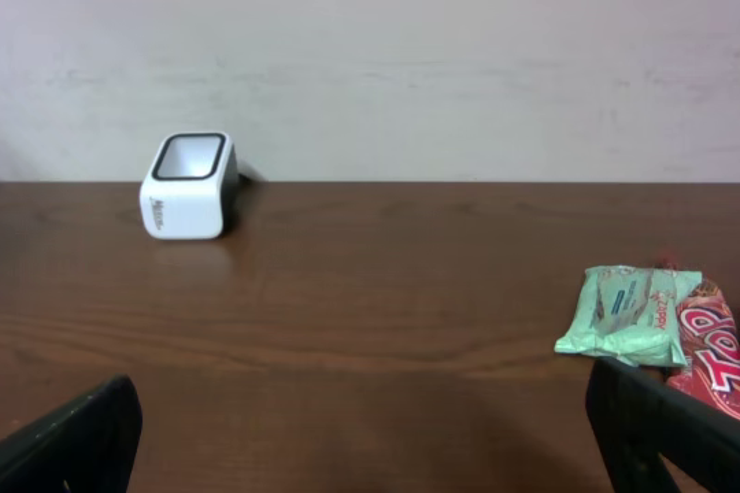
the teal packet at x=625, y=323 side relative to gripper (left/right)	right
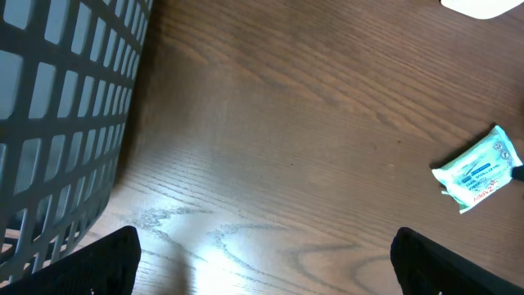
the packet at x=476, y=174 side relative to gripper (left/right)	right
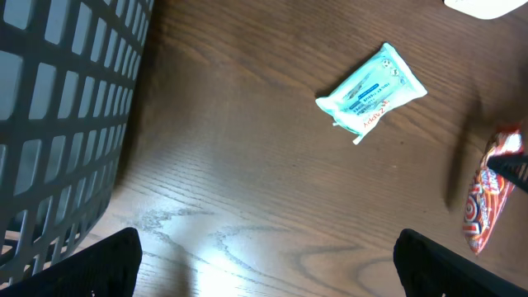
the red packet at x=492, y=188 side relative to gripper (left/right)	right
